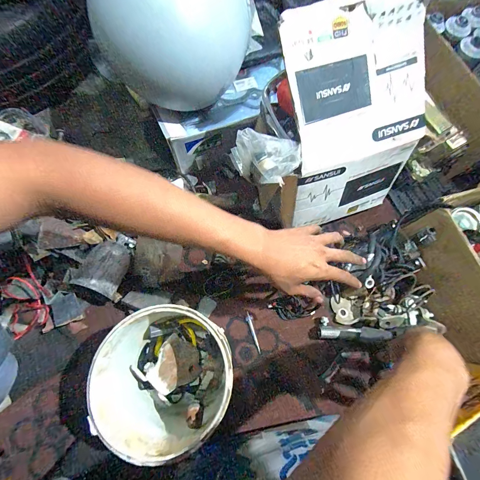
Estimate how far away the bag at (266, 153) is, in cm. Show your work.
Endpoints: (231, 149), (297, 168)
Actual span: about 9.7 cm
Apparent span = sqrt((297 - 231)^2 + (168 - 149)^2) = 69 px
Focal length: about 260 px
Depth = focal length * actual span / apparent span = 260 * 9.7 / 69 = 36.6 cm
